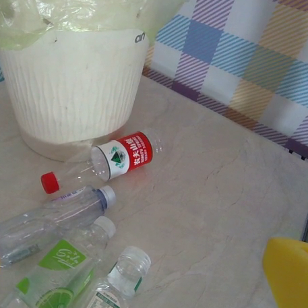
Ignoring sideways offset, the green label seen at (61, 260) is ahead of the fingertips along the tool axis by 6.0 inches.
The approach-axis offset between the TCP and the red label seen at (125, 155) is 13.0 inches.
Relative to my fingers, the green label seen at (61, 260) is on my left.
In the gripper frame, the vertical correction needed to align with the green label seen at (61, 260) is 6.9 inches down.
